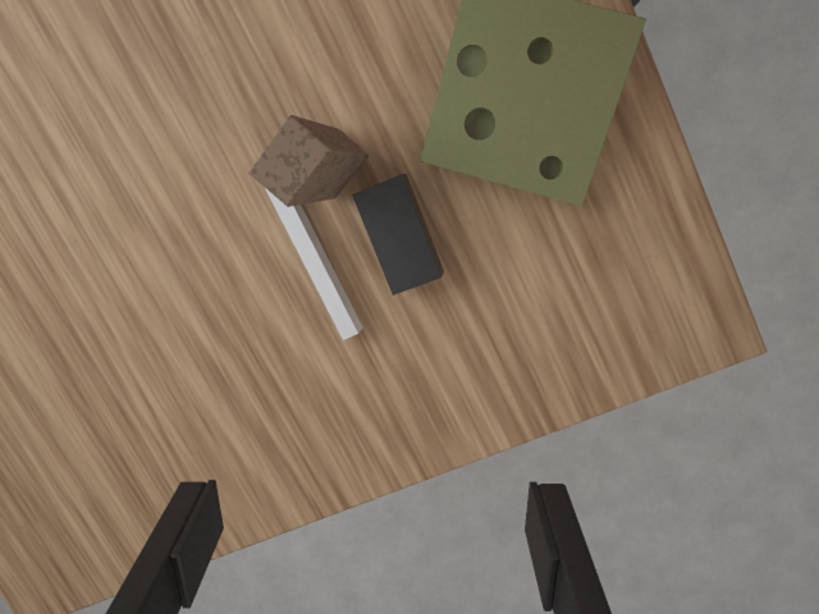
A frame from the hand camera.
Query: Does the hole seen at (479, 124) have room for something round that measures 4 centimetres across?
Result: no
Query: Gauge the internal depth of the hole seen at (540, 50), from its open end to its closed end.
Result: about 1 centimetre
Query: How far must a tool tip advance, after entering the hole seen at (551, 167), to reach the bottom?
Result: about 1 centimetre
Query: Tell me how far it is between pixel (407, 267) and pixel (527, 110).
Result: about 12 centimetres
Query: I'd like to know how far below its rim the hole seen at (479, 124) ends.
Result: about 1 centimetre
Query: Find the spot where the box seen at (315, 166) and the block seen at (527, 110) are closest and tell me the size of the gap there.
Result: about 3 centimetres
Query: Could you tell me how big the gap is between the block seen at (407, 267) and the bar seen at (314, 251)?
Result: about 3 centimetres
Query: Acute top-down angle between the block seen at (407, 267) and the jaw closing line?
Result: about 68°
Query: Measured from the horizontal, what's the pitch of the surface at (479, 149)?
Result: about 0°
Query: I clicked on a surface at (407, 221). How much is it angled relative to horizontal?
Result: about 0°
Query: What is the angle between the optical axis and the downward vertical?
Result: about 16°
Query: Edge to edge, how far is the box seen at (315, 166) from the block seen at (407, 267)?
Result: about 1 centimetre
